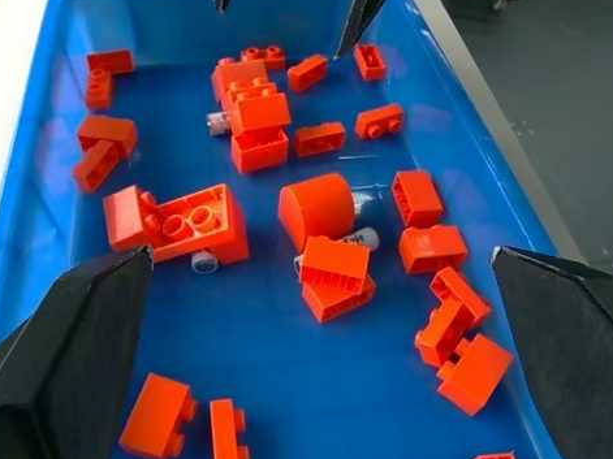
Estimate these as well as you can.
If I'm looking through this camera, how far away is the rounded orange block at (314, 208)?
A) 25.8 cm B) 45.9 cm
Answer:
A
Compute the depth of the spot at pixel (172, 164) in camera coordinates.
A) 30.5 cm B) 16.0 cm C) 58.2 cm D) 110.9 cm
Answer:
A
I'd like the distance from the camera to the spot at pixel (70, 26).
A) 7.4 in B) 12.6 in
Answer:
B
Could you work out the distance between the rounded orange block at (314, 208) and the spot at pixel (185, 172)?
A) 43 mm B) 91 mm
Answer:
B
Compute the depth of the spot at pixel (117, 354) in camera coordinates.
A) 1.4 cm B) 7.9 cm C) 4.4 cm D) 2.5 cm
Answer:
B
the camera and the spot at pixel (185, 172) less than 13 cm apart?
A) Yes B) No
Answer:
B
